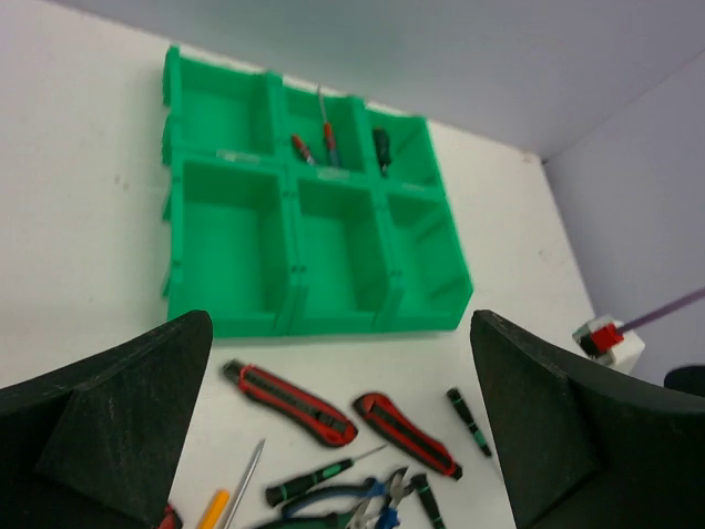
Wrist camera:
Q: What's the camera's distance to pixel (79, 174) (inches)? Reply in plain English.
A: Approximately 17 inches.
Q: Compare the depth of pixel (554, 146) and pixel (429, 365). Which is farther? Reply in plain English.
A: Pixel (554, 146) sits farther back.
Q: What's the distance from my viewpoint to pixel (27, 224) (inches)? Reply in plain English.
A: Close to 16 inches.
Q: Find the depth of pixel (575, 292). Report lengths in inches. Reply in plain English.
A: It's roughly 31 inches from the lens.
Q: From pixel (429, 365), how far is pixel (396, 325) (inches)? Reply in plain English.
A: I'd say 3 inches.
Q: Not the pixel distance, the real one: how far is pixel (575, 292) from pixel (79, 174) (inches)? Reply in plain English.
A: It's about 31 inches.
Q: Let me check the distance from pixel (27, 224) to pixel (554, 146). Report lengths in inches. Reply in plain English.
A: approx 37 inches
